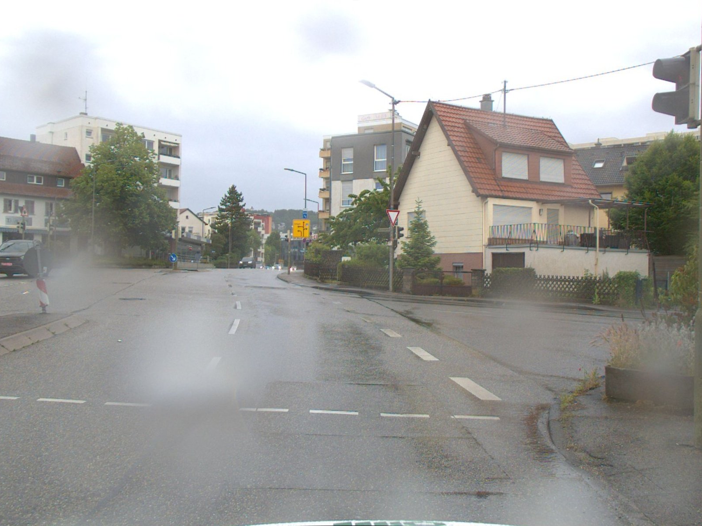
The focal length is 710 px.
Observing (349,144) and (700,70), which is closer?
(700,70)

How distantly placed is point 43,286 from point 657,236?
3519 centimetres

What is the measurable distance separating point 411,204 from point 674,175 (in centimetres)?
1485

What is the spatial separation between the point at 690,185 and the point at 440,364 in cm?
3339

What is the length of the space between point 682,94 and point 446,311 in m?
14.9

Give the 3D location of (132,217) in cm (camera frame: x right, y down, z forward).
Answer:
(-2208, -438, 7154)

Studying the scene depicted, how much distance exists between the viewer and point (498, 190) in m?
33.2

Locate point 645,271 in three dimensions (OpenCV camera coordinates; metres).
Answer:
(13.90, 0.37, 33.37)

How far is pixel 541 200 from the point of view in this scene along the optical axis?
111ft

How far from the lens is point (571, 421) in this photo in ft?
21.5

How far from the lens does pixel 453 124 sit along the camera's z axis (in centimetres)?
3522

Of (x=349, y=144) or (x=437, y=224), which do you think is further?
(x=349, y=144)

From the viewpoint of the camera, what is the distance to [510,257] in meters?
31.4

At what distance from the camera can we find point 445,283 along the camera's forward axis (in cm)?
3159

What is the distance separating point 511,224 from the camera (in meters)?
33.4

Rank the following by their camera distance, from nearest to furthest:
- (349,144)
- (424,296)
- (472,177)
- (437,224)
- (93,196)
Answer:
1. (424,296)
2. (472,177)
3. (437,224)
4. (349,144)
5. (93,196)

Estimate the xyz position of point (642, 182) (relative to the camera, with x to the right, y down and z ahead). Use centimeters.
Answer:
(1660, -440, 4034)

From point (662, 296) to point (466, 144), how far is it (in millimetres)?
27036

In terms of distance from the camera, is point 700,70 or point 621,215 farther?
point 621,215

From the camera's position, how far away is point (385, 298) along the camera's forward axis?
27034 mm

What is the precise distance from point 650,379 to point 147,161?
71.9 m

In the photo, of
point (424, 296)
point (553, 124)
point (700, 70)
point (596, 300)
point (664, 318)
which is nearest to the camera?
point (700, 70)

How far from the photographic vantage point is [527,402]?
7830mm
